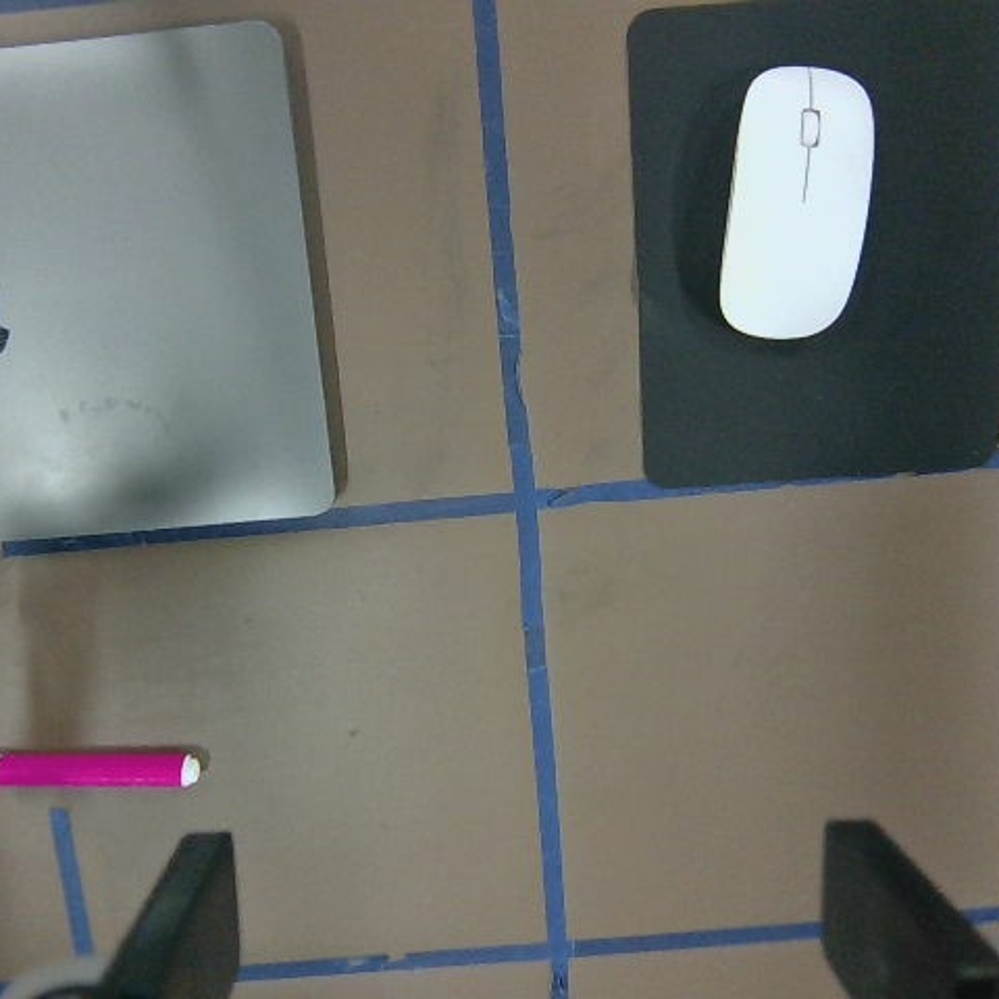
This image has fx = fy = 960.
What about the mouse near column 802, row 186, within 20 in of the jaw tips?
yep

